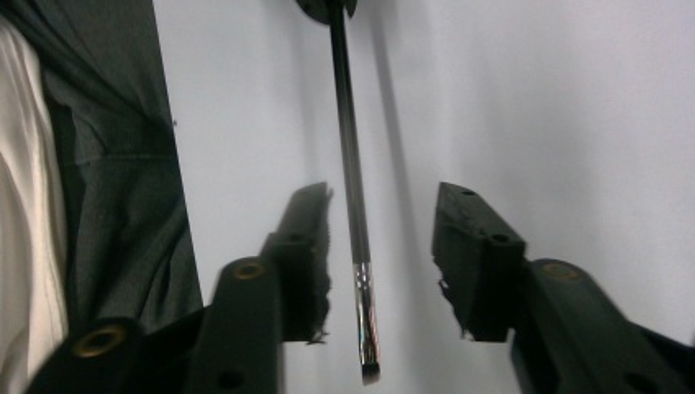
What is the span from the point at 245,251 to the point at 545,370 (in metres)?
0.146

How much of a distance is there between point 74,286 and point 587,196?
0.299 m

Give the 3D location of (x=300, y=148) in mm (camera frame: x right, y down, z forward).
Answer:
(-22, -24, 177)

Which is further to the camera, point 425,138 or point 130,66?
point 130,66

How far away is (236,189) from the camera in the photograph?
0.591 ft

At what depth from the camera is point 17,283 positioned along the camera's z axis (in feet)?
0.704

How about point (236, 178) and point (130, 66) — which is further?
point (130, 66)

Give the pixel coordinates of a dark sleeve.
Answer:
[123,164]

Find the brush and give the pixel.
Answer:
[353, 187]

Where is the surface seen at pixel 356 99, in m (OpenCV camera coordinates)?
(0.005, -0.048, 0.174)

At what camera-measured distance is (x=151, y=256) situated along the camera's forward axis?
25.3cm

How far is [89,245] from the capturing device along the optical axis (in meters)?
0.228

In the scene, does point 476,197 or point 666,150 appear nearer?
point 476,197

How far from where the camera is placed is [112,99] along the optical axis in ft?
0.796

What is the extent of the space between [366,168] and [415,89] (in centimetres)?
4.5

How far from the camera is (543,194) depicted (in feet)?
0.543

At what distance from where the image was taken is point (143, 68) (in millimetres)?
250

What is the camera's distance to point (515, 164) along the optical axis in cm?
16.7

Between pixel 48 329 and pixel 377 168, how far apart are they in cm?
22.7
